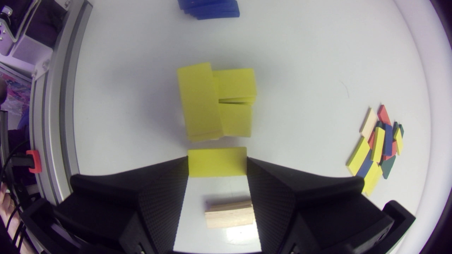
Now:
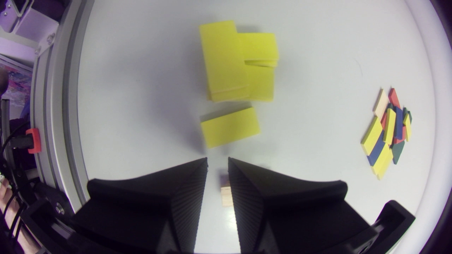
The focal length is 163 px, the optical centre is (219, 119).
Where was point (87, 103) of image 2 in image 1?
[81, 130]
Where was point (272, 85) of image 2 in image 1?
[248, 122]
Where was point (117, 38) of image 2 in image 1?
[107, 70]
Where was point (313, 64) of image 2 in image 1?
[294, 93]
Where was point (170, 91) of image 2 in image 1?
[156, 125]
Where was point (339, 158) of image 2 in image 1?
hidden
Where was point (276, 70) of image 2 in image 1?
[256, 102]
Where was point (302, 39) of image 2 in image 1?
[283, 68]
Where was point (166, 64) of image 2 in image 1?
[152, 99]
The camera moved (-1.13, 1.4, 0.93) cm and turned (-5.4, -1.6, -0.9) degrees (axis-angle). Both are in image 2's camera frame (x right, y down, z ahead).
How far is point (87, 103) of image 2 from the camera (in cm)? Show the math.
In image 1: (81, 130)
Lens distortion: too large to triangulate
Depth ~ 12.5 cm
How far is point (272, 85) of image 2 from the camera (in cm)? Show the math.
In image 1: (248, 122)
Lens distortion: small
Without the rotation = (248, 122) rotated by (5.4, 1.6, 0.9) degrees = (253, 107)
Shift in y = 107 - 85 = 22 px
Pixels from centre = 107 - 119 = -12 px
Depth = (focal length * move down - pixels from centre * move ahead) / shift = (163 * 1.4 - (-12) * 0.93) / 22 = (228.2 - (-11.16)) / 22 = 239.36 / 22 = 10.9 cm
